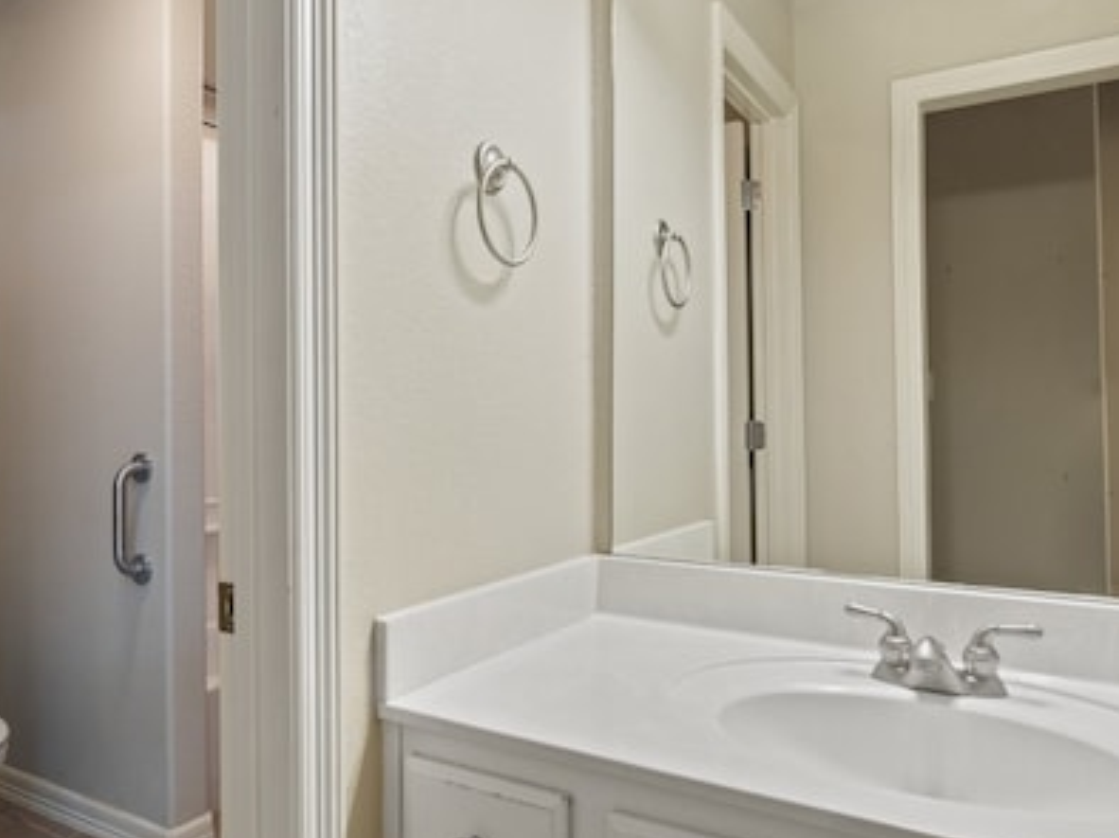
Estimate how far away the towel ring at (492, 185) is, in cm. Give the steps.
Edge pixels: (498, 145), (504, 268)
Real span ≈ 17.4 cm
Span in the image = √((504 - 498)² + (268 - 145)²) = 123 px
Focal length ≈ 880 px
Depth = focal length · real span / span in the image = 880 · 17.4 / 123 = 124.5 cm
